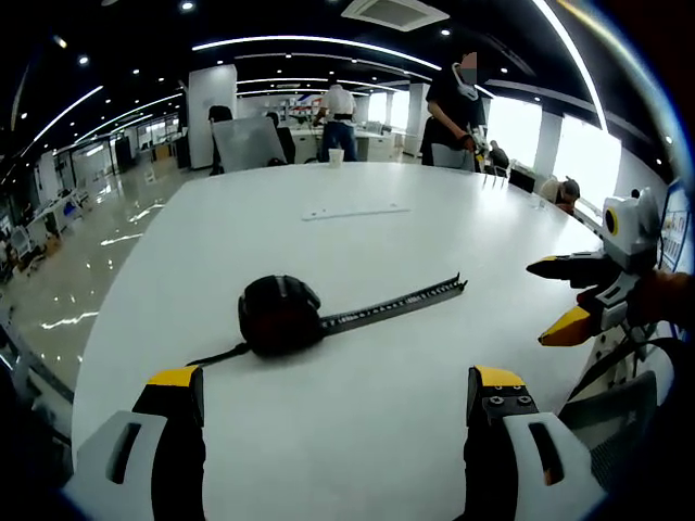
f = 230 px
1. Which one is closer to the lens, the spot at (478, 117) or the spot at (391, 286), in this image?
The spot at (391, 286).
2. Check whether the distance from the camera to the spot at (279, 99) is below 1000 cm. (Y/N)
Y.
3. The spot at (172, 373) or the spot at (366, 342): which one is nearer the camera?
The spot at (172, 373).
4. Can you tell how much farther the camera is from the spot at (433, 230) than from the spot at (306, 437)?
35.8 cm.
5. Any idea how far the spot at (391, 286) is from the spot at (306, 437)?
25.3 cm.
